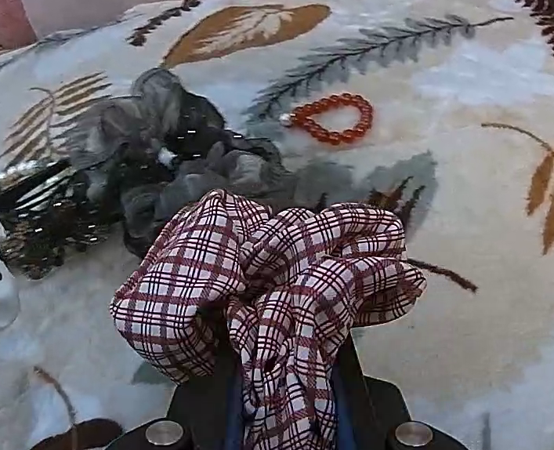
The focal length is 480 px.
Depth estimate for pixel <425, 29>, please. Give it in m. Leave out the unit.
0.358
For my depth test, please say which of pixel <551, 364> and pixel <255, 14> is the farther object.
pixel <255, 14>
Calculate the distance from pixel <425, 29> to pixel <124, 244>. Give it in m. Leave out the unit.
0.287
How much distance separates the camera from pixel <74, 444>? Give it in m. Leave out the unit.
0.166
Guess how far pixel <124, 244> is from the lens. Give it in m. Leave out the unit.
0.243
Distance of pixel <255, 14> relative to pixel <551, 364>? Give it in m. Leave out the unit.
0.391
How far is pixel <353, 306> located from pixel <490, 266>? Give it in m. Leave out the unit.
0.115
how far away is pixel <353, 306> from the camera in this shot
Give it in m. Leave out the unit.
0.109
